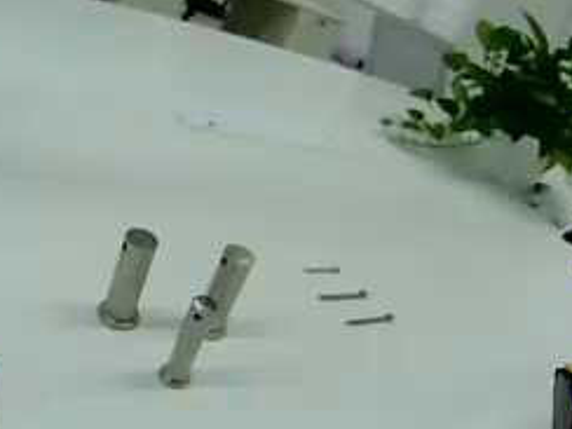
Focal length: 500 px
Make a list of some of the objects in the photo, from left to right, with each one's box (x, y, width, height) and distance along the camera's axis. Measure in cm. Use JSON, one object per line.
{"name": "metal cylinder", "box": [96, 227, 61, 104], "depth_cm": 29.4}
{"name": "metal cylinder", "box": [159, 295, 57, 94], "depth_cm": 27.7}
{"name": "metal cylinder", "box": [204, 244, 52, 96], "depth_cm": 29.7}

